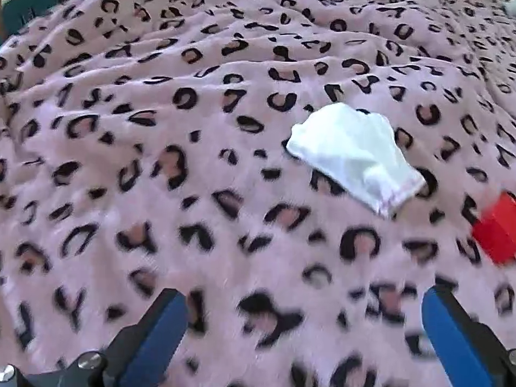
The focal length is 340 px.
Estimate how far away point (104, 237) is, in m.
0.238
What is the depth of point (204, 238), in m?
0.259
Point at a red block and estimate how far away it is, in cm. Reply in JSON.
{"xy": [505, 228], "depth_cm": 27.3}
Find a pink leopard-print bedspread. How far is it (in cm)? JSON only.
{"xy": [114, 160], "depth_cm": 27.8}
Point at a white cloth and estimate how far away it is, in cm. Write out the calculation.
Location: (349, 145)
Edges: (309, 116), (417, 190)
Size in the image = √((417 - 309)² + (190 - 116)²) = 131 px
Actual size ≈ 12.2 cm
Depth = focal length × actual size / size in the image = 340 × 12.2 / 131 = 31.7 cm
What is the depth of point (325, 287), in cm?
25.4
